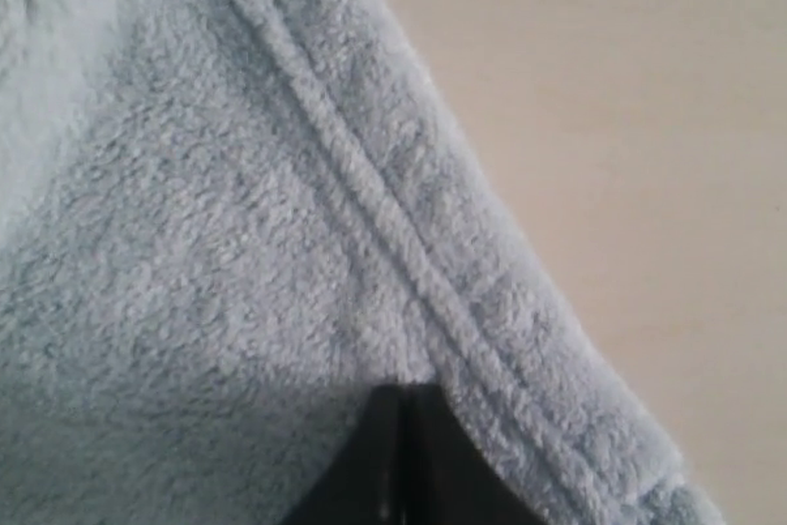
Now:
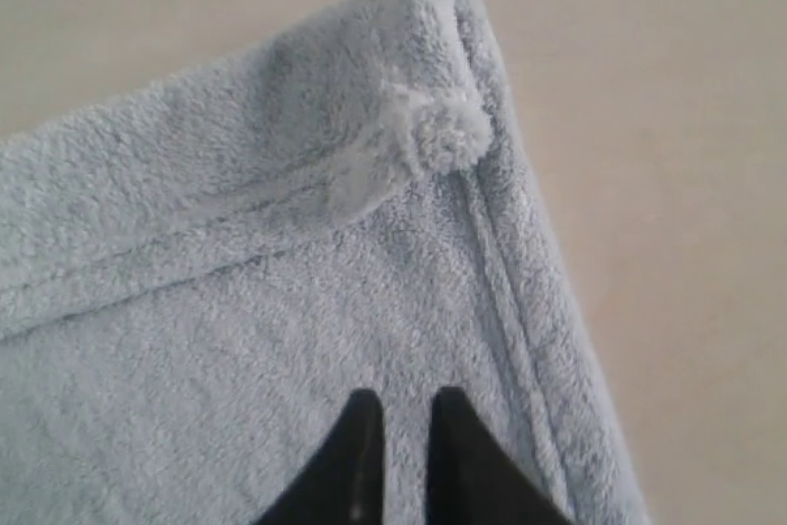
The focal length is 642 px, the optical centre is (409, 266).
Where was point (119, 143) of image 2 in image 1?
out of view
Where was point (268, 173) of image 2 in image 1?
out of view
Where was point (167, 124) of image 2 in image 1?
out of view
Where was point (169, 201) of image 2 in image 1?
out of view
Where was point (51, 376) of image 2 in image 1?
out of view
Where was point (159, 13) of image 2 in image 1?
out of view
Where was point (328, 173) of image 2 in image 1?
out of view
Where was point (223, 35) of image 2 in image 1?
out of view
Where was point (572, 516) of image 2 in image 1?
on the gripper
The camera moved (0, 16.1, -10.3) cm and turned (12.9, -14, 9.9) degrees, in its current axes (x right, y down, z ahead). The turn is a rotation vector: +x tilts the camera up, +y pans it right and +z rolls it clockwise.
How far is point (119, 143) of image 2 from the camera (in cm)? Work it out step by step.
In image 1: out of view, so can't triangulate
Estimated depth ≈ 23.4 cm
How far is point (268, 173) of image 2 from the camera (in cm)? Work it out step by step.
In image 1: out of view, so can't triangulate
Estimated depth ≈ 22.0 cm
